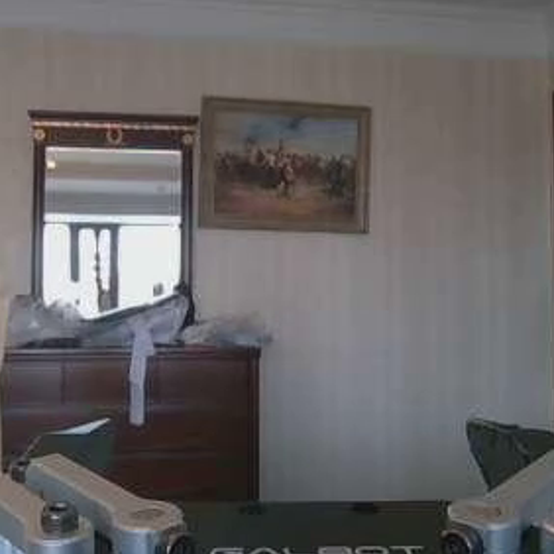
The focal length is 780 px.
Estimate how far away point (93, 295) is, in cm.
344.1
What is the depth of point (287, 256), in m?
3.651
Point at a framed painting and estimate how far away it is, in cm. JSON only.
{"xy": [283, 167], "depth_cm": 366.6}
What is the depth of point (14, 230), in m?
3.452
